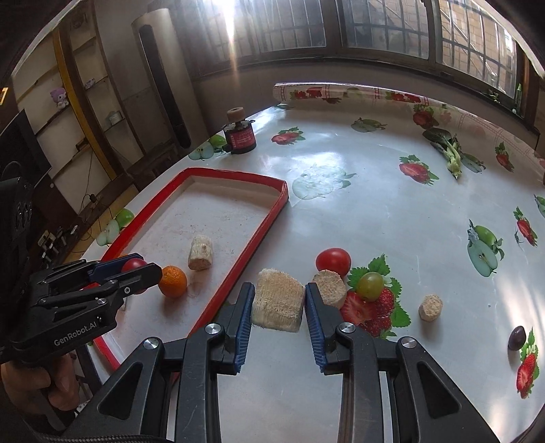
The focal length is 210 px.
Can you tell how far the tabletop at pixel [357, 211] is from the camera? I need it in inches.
10.0 inches
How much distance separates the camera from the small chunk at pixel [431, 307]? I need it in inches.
5.7 inches
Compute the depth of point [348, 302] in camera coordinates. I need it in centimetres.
18.4 centimetres
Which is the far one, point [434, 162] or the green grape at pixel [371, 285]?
point [434, 162]
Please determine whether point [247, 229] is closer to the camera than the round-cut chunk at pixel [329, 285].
no
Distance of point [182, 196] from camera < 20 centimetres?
no
